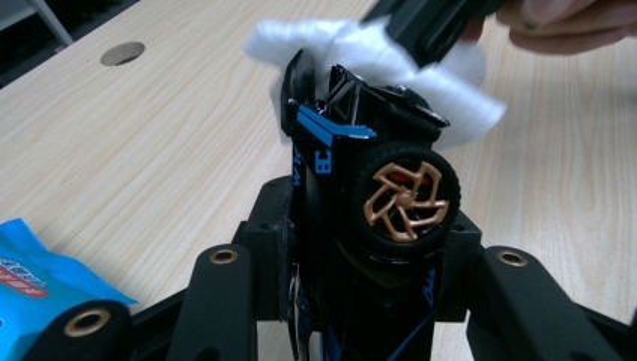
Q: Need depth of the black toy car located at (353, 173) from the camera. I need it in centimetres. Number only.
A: 6.7
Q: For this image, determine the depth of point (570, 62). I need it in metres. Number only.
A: 0.282
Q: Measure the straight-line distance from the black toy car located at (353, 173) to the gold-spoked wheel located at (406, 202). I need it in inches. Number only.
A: 0.5
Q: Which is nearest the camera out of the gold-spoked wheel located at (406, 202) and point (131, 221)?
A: gold-spoked wheel located at (406, 202)
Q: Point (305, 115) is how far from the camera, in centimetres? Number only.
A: 7.7
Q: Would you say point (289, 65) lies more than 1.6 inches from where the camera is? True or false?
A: True
